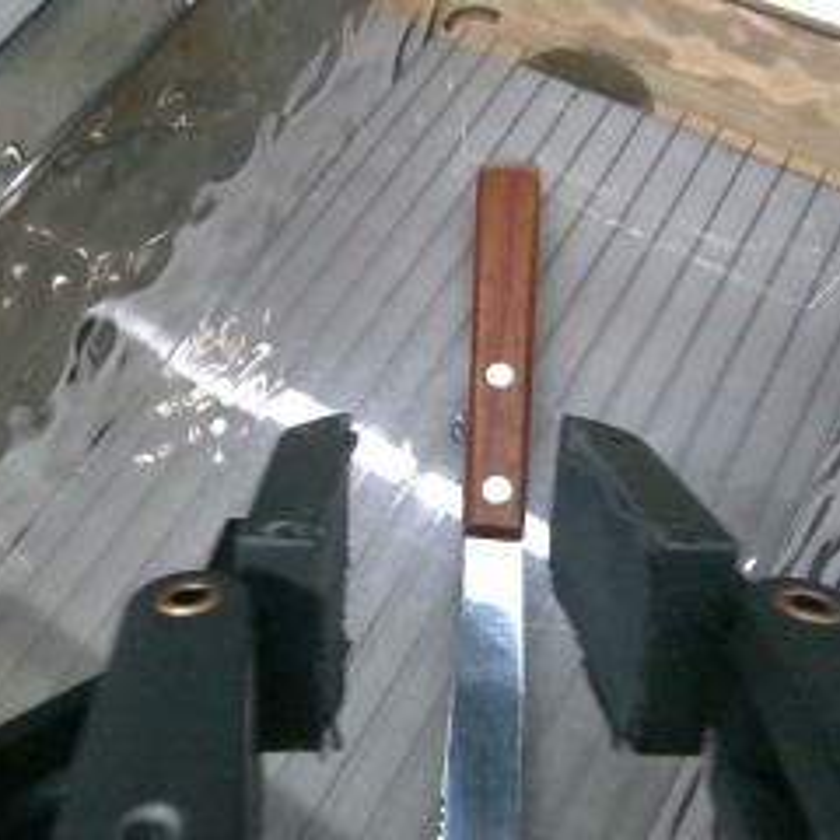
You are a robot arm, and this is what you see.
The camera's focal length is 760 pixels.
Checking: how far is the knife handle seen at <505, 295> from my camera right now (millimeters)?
184 mm
